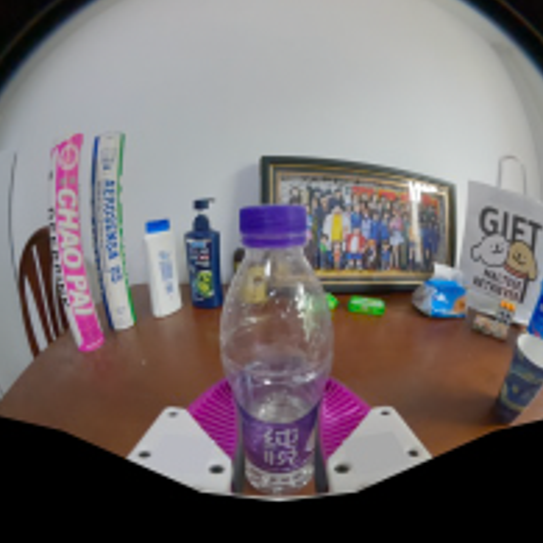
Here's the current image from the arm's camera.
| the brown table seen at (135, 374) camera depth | 11.7 inches |
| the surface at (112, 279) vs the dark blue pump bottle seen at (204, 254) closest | the surface at (112, 279) |
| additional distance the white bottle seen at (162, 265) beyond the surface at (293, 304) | 14.2 inches |
